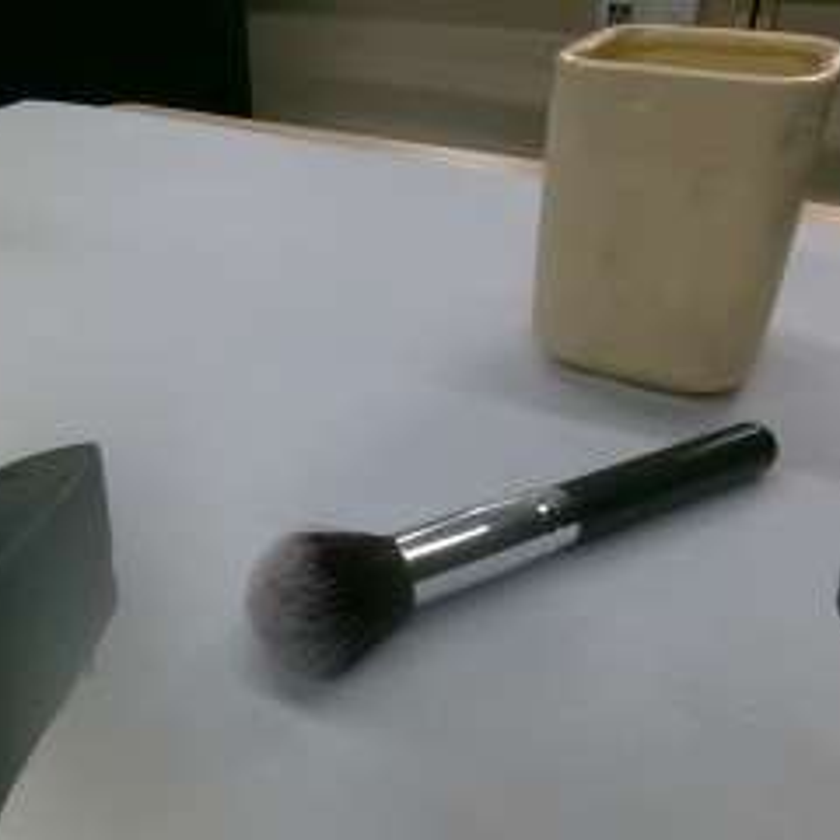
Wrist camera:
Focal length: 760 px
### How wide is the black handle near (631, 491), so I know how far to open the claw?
1.6 centimetres

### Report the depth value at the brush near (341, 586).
Roughly 17.7 centimetres from the viewpoint.

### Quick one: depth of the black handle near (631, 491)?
It's 21.5 centimetres away.

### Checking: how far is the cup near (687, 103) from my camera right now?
21.8 centimetres.

